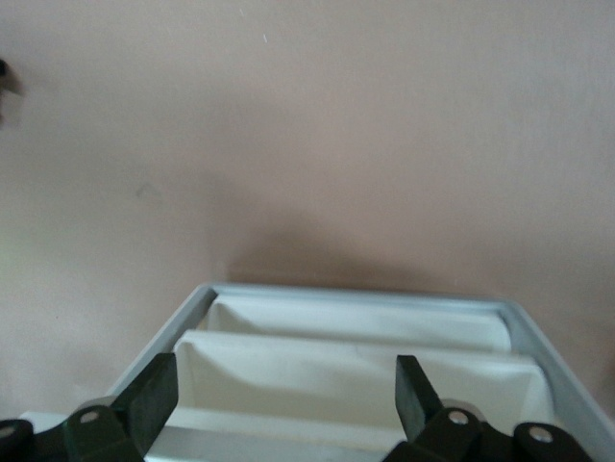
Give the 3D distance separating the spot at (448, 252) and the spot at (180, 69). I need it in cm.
approx. 26.9 cm
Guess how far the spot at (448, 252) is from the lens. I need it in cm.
approx. 31.5 cm
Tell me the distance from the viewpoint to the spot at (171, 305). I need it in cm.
approx. 38.6 cm
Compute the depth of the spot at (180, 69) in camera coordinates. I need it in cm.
approx. 30.3 cm
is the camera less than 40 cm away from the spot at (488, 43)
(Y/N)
Y
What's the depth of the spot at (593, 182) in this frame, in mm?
approx. 277 mm
